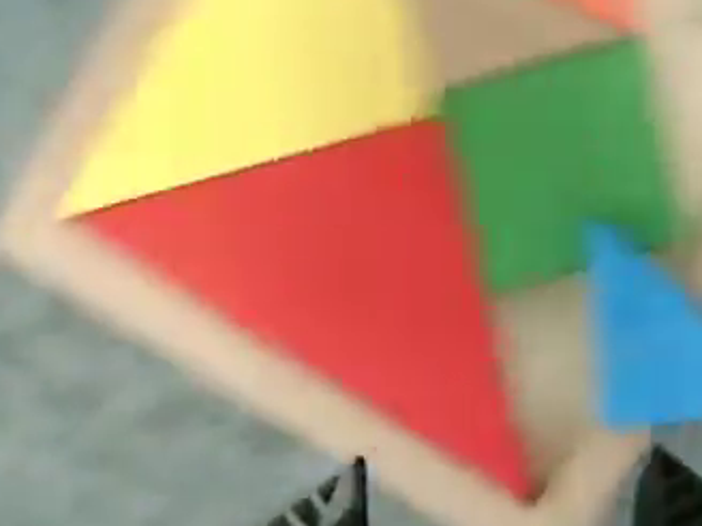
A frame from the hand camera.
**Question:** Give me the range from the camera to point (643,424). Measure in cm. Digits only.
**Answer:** 15.6

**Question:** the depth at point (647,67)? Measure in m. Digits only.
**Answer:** 0.157

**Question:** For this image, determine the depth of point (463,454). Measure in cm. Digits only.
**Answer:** 16.7

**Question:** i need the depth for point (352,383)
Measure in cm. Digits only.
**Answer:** 17.0

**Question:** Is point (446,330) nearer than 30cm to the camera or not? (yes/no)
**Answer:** yes

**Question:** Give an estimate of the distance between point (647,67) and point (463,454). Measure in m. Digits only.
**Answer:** 0.072

